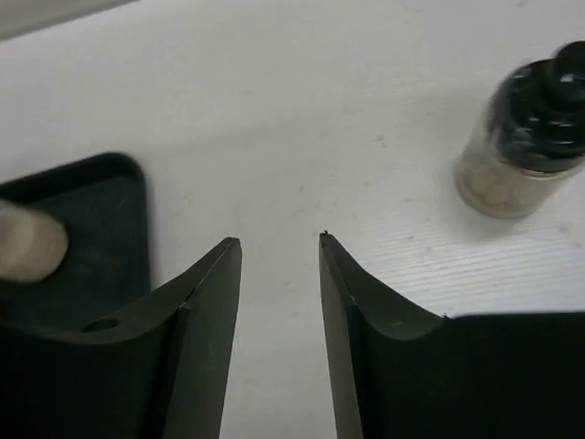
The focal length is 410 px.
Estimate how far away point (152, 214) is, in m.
0.358
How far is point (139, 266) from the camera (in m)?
0.342
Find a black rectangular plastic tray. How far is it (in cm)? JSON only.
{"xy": [95, 194], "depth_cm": 37.8}
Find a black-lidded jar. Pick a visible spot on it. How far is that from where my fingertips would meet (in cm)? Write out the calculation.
Where the fingertips would meet: at (278, 245), depth ≈ 14.9 cm
Black-lidded jar: at (549, 118), depth ≈ 19.9 cm
Ahead = object depth − fingertip depth = 19.9 − 14.9 = 5.0 cm
Right of the fingertips ≈ 13.1 cm
Down from the fingertips ≈ -5.6 cm
Total distance = √(ahead² + right² + down²) = √(5.0² + 13.1² + (-5.6)²) = 15.1 cm
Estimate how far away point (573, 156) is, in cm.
20.4
